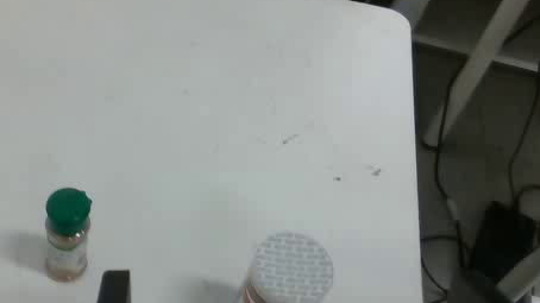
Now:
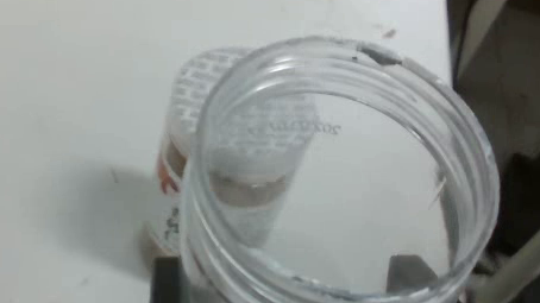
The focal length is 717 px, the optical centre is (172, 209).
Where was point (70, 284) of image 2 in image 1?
out of view
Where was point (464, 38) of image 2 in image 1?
[447, 109]
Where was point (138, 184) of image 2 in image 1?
[224, 290]
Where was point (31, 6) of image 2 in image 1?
[142, 168]
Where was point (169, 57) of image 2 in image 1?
[232, 199]
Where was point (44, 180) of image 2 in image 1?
[164, 290]
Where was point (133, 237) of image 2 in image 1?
out of view
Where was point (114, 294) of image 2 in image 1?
out of view
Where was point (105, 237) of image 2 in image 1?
out of view
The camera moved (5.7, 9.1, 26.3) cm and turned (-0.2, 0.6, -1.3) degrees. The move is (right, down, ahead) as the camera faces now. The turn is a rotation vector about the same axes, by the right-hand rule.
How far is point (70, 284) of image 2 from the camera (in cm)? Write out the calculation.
Same point in image 1: out of view, so can't triangulate
Depth ≈ 37.9 cm
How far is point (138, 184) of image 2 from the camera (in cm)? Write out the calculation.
Same point in image 1: (224, 290)
Lens distortion: small
Without the rotation = (224, 290) rotated by (0.2, -0.6, 1.3) degrees = (215, 288)
Disparity in y = 288 - 184 = 104 px
Pixels from centre = 288 - 209 = 79 px
Depth = (focal length · move down - pixels from centre · move ahead) / disparity = (717 · 9.1 - 79 · 26.3) / 104 = (6524.7 - 2077.7) / 104 = 4447 / 104 = 42.8 cm
